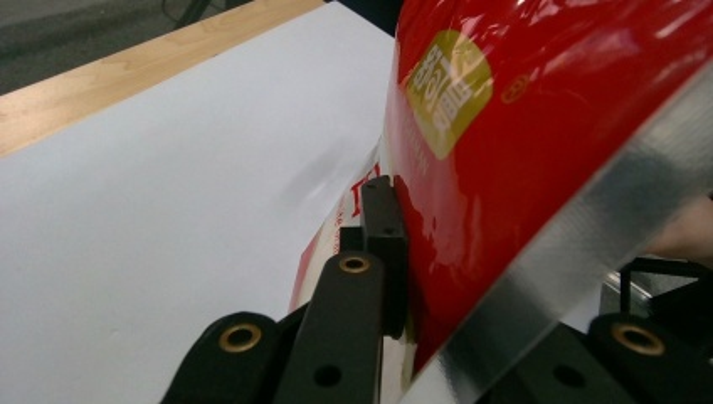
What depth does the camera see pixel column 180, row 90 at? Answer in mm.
Approximately 372 mm.
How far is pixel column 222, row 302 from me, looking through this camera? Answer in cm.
Estimated at 27.0 cm.
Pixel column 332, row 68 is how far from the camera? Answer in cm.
Roughly 46.8 cm.
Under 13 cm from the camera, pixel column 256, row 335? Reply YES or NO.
YES
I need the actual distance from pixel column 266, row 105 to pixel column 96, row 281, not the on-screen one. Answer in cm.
Roughly 23.3 cm.
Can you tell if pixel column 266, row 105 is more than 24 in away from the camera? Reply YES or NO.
NO
